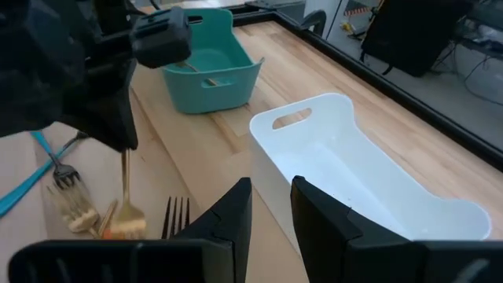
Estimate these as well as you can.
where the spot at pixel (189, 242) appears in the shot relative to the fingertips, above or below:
Below.
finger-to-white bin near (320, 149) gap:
256 millimeters.
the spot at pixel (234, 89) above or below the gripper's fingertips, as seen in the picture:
Above.
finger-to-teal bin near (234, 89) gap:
263 millimeters.
